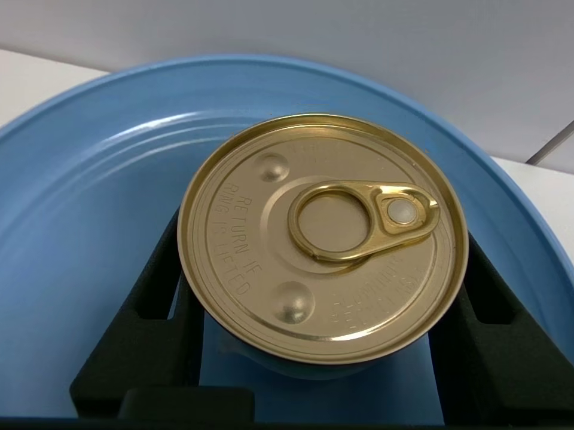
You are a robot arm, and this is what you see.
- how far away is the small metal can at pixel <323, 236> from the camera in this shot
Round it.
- 9 cm.
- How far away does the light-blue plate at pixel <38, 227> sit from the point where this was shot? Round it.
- 13 cm.
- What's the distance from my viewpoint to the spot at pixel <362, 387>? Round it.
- 12 cm.
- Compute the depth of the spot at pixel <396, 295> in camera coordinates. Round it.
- 8 cm.
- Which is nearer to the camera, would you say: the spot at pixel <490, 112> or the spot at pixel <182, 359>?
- The spot at pixel <182, 359>.
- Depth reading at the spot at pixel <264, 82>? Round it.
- 15 cm.
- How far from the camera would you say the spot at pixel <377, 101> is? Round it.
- 15 cm.
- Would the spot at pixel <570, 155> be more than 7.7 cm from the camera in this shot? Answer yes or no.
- Yes.
